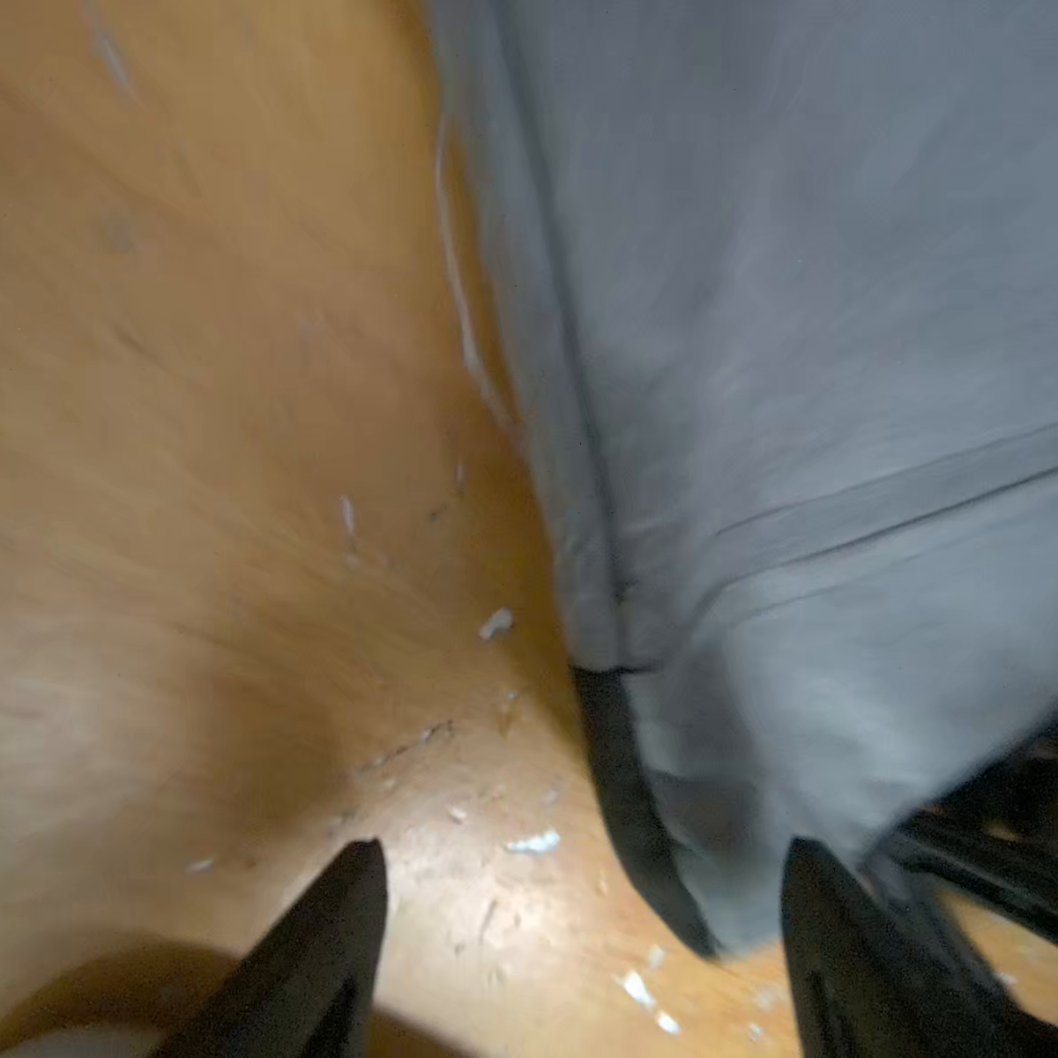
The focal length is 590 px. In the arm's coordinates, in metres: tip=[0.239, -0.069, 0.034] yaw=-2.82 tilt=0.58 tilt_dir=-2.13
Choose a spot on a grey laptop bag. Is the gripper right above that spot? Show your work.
Grey laptop bag: pixel (944, 366)
Spot straight below the gripper: (491, 772)
Error right in the picture ≈ 0.087 m
Error up in the picture ≈ 0.077 m
Picture right, in the arm's axes = (cos(yaw), sin(yaw)) = (cos(-2.82), sin(-2.82)) = (-0.949, -0.316)
Picture up, in the arm's axes = (-sin(yaw), cos(yaw)) = (0.316, -0.949)
Move = error right * picture right + error up * picture up = 0.087 * (-0.949, -0.316) + 0.077 * (0.316, -0.949) = (-0.058, -0.101) m
Target = tip + move = (0.239, -0.069) + (-0.058, -0.101) = (0.181, -0.170) m
Distance to move = sqrt((-0.058)^2 + (-0.101)^2) = 0.116 m
Lined up (within 0.02 m)? 0.116 >= 0.02, so no
